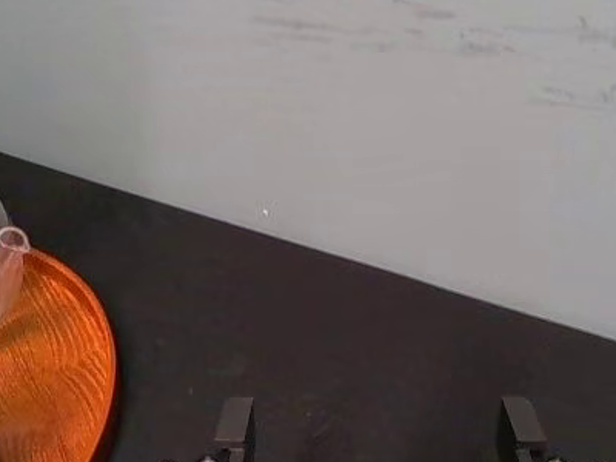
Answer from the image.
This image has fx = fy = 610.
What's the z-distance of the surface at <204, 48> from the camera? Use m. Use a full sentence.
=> From where the picture was taken, the surface at <204, 48> is about 0.430 meters away.
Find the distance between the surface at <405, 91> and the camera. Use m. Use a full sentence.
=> The distance from the camera to the surface at <405, 91> is 0.372 meters.
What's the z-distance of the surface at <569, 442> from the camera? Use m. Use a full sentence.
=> Looking through the camera, the surface at <569, 442> is about 0.311 meters away.
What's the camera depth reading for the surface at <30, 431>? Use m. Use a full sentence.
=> Looking through the camera, the surface at <30, 431> is about 0.313 meters away.
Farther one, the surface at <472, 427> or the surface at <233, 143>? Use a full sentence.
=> Between the surface at <472, 427> and the surface at <233, 143>, the greater distance from the camera belongs to the surface at <233, 143>.
